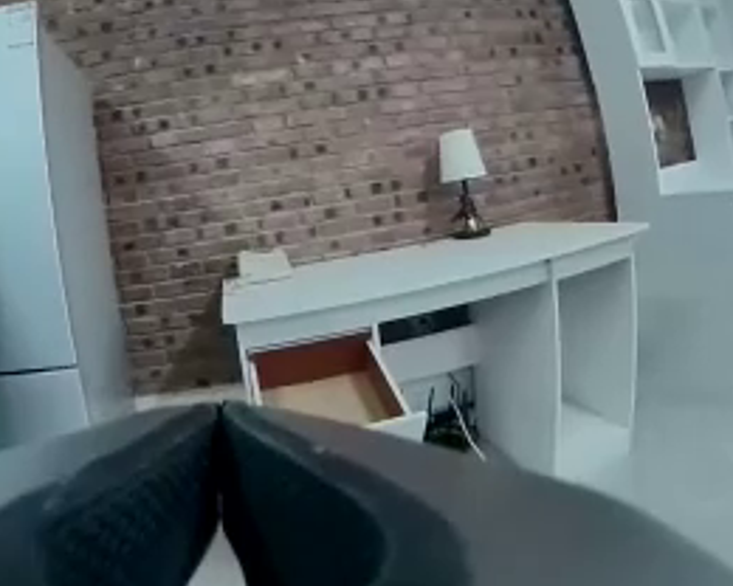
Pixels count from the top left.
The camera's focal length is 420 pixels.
sensor-to-point at [387, 102] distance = 1.5 m
sensor-to-open drawer @ [331, 378] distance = 1.1 m
camera range to the point at [238, 376] = 1.5 m
camera depth of the point at [187, 271] = 1.4 m
farther-by the point at [460, 63] vs the point at [148, 277] = 0.3 m
distance camera to the point at [207, 328] = 1.4 m
the point at [207, 328] to the open drawer @ [331, 378] straight line = 0.6 m
